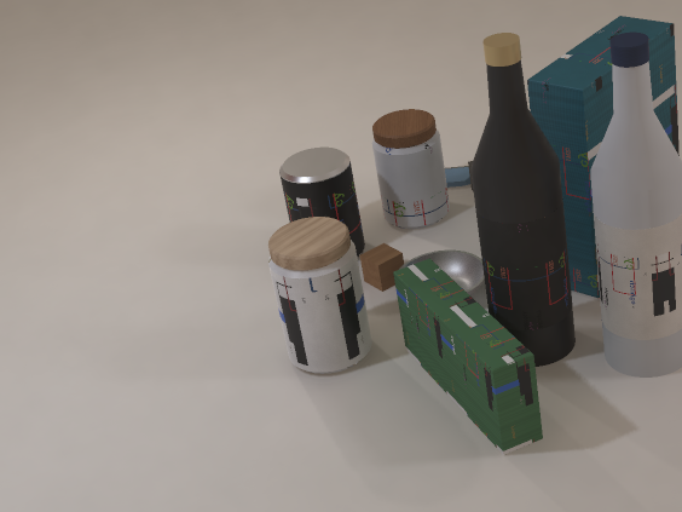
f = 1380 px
> Depth estimate for the bottle seen at (521, 213), please. Roughly is fine.
around 4 ft
> Depth estimate for the cube seen at (381, 266), please. Roughly is fine.
around 5 ft
> Depth estimate for the spot at pixel (645, 29), please. Roughly is fine.
around 4 ft
> Depth estimate for the jar seen at (319, 294), please. Roughly is fine.
around 4 ft
> Depth estimate for the spot at pixel (144, 137), please. Roughly is fine.
around 6 ft
> Depth estimate for the spot at pixel (457, 17), please. Roughly is fine.
around 7 ft
> Distance from camera: which is greater, the spot at pixel (292, 147) or the spot at pixel (531, 420)?
the spot at pixel (292, 147)
> In this picture, how far from the camera is the spot at pixel (15, 465)? Roughly is fine.
around 4 ft
